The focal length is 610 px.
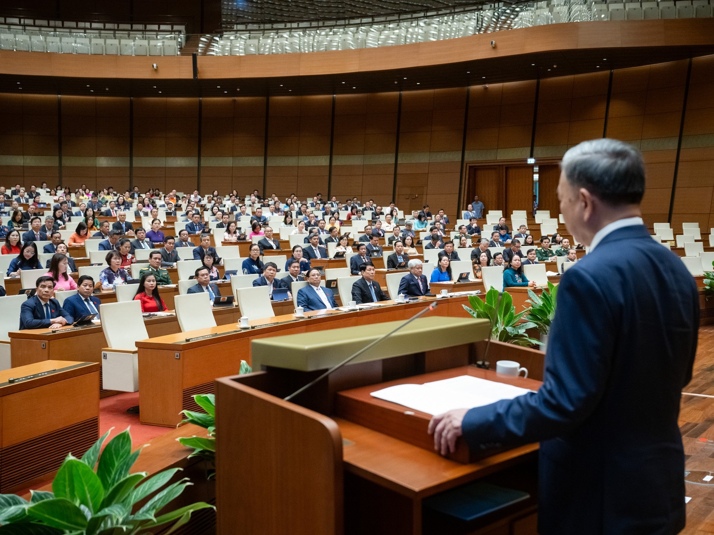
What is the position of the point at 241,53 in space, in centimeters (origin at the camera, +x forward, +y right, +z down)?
(1484, -280, -520)

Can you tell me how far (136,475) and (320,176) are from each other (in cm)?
1657

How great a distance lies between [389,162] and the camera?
55.5 feet

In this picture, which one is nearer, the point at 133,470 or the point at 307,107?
the point at 133,470

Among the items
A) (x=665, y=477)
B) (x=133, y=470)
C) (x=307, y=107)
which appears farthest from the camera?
(x=307, y=107)

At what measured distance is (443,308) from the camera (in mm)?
6262

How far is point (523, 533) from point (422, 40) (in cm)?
1331

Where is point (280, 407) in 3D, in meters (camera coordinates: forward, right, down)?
(1.12, -0.14, 0.26)

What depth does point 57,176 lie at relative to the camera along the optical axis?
18058 millimetres

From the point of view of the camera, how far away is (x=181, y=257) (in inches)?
322

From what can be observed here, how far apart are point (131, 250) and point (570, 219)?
810cm

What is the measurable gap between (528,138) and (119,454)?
14893mm

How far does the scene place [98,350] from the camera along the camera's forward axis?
4.68 meters

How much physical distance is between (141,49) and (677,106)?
12.5 meters

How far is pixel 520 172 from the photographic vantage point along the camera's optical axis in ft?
50.7

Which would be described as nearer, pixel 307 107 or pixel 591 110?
pixel 591 110

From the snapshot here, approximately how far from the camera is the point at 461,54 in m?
12.7

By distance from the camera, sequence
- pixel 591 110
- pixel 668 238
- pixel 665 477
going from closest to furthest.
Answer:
pixel 665 477
pixel 668 238
pixel 591 110

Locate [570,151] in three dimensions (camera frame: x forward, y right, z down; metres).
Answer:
(1.13, 0.40, -0.22)

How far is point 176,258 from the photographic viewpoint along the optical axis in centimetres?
792

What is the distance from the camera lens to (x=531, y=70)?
13.8 m

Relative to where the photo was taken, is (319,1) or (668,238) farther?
(319,1)

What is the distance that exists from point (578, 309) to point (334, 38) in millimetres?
14613
